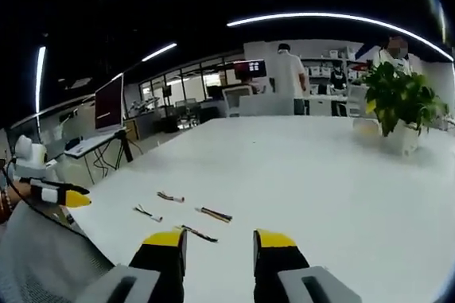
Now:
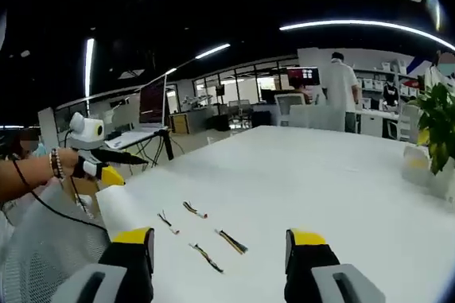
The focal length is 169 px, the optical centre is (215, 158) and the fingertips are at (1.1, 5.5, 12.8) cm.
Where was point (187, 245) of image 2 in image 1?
[173, 227]
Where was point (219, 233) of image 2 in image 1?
[200, 210]
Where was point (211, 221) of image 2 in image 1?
[189, 203]
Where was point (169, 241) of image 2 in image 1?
[155, 228]
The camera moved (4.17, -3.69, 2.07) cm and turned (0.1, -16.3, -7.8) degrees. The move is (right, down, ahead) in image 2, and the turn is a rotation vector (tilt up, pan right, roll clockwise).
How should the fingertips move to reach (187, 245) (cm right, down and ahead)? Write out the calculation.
Same point in image 1: (173, 227)
Lens distortion: large, but it has little effect on this depth
Corrected for the turn = (173, 227) rotated by (-0.1, 16.3, 7.8) degrees = (213, 222)
Shift in x = 213 − 187 = 26 px
Pixels from centre = 213 − 215 = -2 px
Depth = (focal length × move right − pixels from centre × move ahead) ÷ shift = (169 × 4.17 − (-2) × 2.07) ÷ 26 = (704.73 − (-4.14)) ÷ 26 = 708.87 ÷ 26 = 27.3 cm
Right of the camera ≈ -5.2 cm
Down from the camera ≈ 15.8 cm
Offset = (right, down, depth) − fingertips = (-5.2, 15.8, 27.3) − (1.1, 5.5, 12.8) = (-6.3, 10.3, 14.5) cm
Between the fingers? no
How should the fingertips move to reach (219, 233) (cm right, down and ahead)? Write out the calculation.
Same point in image 1: (200, 210)
Lens distortion: small
Corrected for the turn = (200, 210) rotated by (-0.1, 16.3, 7.8) degrees = (241, 212)
Shift in x = 241 − 219 = 22 px
Pixels from centre = 241 − 215 = 26 px
Depth = (focal length × move right − pixels from centre × move ahead) ÷ shift = (169 × 4.17 − 26 × 2.07) ÷ 22 = (704.73 − 53.82) ÷ 22 = 650.91 ÷ 22 = 29.6 cm
Right of the camera ≈ 0.6 cm
Down from the camera ≈ 14.2 cm
Offset = (right, down, depth) − fingertips = (0.6, 14.2, 29.6) − (1.1, 5.5, 12.8) = (-0.5, 8.7, 16.8) cm
Between the fingers? no
